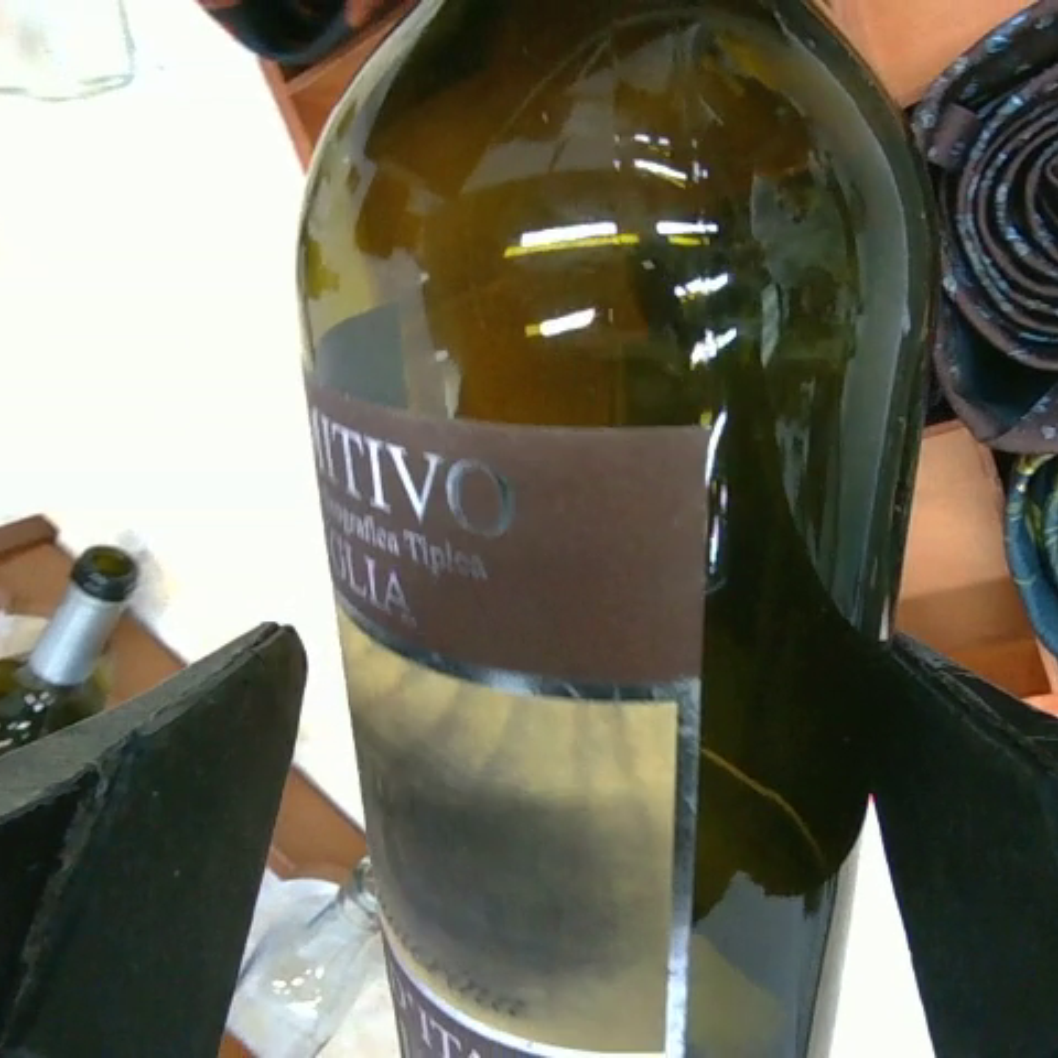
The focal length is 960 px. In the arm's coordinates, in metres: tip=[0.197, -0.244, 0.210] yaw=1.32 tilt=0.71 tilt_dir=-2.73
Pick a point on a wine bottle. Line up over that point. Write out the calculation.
Wine bottle: pixel (618, 331)
Where the gripper would land: (575, 652)
Offset right in the picture: about 0.026 m
Offset up in the picture: about 0.055 m
Picture right, in the arm's axes = (cos(yaw), sin(yaw)) = (cos(1.32), sin(1.32)) = (0.248, 0.969)
Picture up, in the arm's axes = (-sin(yaw), cos(yaw)) = (-0.969, 0.248)
Move = offset right * picture right + offset up * picture up = 0.026 * (0.248, 0.969) + 0.055 * (-0.969, 0.248) = (-0.047, 0.039) m
Target = tip + move = (0.197, -0.244) + (-0.047, 0.039) = (0.150, -0.205) m
Length of the move = sqrt((-0.047)^2 + 0.039^2) = 0.061 m
Lined up before moving (within 0.02 m)? 0.061 >= 0.02, so no
